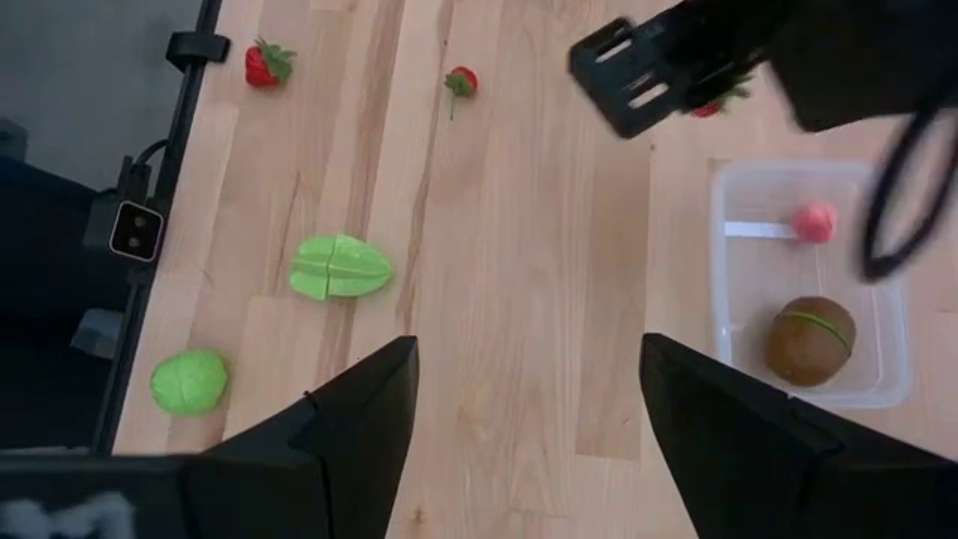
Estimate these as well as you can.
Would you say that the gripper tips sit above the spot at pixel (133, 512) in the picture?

yes

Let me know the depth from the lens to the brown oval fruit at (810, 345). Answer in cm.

32.6

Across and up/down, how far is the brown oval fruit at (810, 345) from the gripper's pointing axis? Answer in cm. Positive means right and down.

[21.5, 10.5]

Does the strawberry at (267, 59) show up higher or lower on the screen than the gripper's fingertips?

higher

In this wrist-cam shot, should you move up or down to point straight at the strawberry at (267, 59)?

up

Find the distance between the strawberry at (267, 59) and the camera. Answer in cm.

42.3

